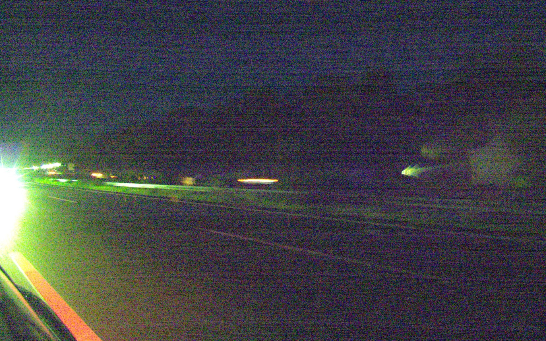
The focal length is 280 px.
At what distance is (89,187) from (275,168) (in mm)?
24786

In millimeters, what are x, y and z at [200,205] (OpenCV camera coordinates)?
(-3353, 1703, 13913)

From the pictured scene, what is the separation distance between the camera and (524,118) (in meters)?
25.7

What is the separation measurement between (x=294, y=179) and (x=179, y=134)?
203 feet

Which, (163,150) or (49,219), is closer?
(49,219)

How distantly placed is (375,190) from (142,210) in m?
9.83

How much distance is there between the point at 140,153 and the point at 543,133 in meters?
81.2

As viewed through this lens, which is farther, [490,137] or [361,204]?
[490,137]

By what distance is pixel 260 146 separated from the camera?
153ft

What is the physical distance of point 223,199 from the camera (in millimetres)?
15640

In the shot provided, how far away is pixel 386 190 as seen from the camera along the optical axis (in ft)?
38.3

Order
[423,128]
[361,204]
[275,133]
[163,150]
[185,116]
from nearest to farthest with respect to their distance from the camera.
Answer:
[361,204], [423,128], [275,133], [163,150], [185,116]

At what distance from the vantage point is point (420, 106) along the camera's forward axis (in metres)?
31.4

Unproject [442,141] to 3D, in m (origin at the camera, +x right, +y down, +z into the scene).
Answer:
(17.90, -2.82, 29.19)

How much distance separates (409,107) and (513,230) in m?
29.6

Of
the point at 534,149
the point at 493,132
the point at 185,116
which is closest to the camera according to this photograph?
the point at 534,149

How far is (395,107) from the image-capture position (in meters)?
34.0

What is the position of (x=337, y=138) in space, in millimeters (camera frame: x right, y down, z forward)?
(9099, -3953, 37661)

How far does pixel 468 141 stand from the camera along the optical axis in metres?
28.0

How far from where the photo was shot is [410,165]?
30.9 metres

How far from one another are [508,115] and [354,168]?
15.4 m

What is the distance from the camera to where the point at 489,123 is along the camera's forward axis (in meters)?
26.7

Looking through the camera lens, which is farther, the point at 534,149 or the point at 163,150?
the point at 163,150
